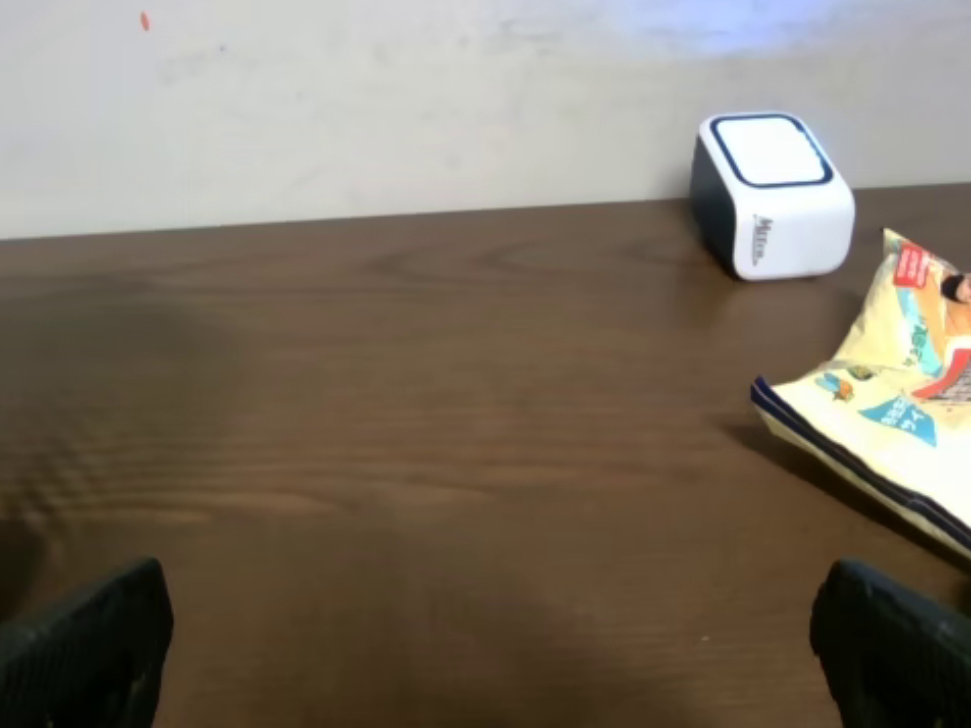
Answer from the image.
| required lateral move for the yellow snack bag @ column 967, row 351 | Right |
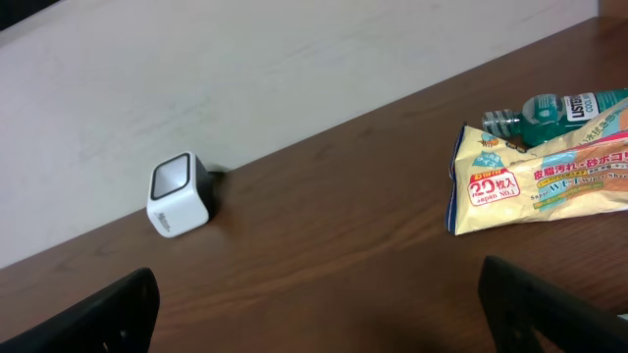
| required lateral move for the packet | Right |
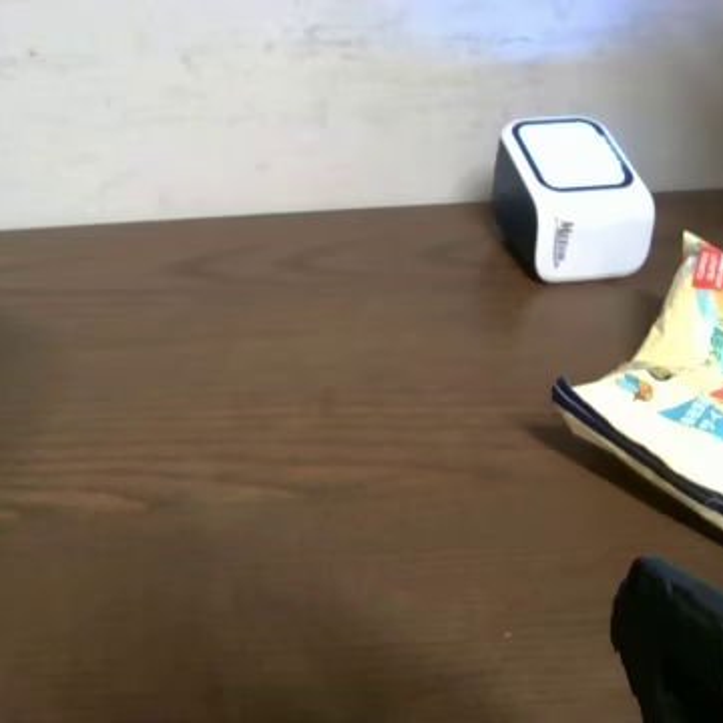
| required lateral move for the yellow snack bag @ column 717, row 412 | Right |
